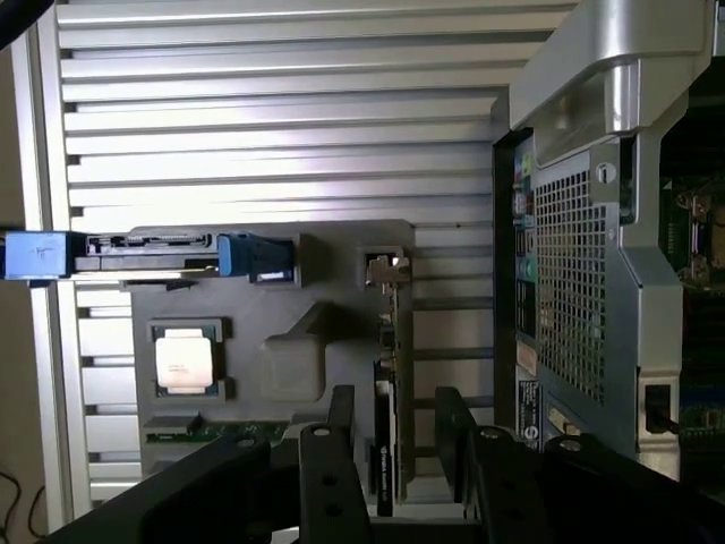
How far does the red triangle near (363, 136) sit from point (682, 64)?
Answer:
Not found.
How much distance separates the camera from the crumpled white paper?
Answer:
Not in the image.
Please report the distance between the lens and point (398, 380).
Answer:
0.272 m.
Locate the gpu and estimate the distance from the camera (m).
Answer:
(393, 329), 0.273 m
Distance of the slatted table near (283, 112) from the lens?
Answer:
0.343 m.
